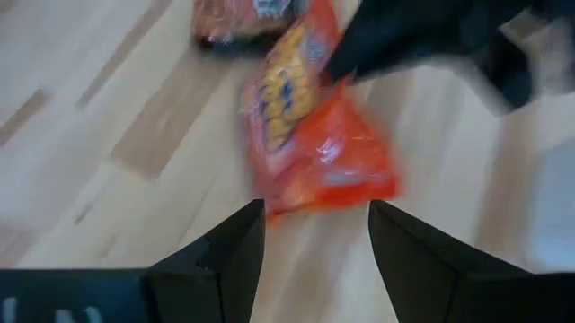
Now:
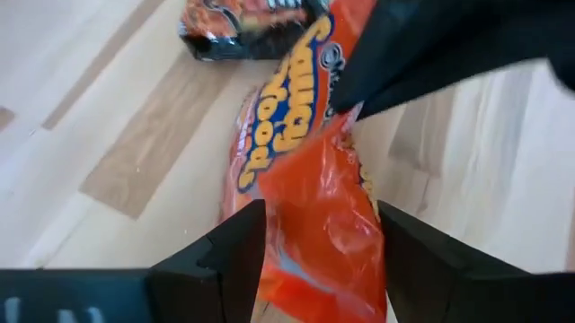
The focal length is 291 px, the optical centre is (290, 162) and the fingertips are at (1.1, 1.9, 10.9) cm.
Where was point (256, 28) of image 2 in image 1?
[248, 34]
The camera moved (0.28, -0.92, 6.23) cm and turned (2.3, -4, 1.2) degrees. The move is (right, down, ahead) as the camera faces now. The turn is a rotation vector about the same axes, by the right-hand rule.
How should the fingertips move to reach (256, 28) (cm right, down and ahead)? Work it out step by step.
Match in image 1: (248, 34)
Lens distortion: small
With the camera's turn undone = (248, 34) rotated by (-2.3, 4, -1.2) degrees = (267, 49)
Disparity in y = 49 − 28 = 21 px
Pixels from centre = 49 − 162 = -113 px
Depth = (focal length × move down − pixels from centre × move ahead) ÷ disparity = (291 × (-0.92) − (-113) × 6.23) ÷ 21 = (-267.72 − (-703.99)) ÷ 21 = 436.27 ÷ 21 = 20.8 cm
Right of the camera = (x − centre x) × depth ÷ focal length = (256 − 290) × 20.8 ÷ 291 = -2.4 cm
Down from the camera = (y − centre y) × depth ÷ focal length = (28 − 162) × 20.8 ÷ 291 = -9.6 cm
Offset = (right, down, depth) − fingertips = (-2.4, -9.6, 20.8) − (1.1, 1.9, 10.9) = (-3.5, -11.5, 9.9) cm
Would closing now pinch that exact spot? no
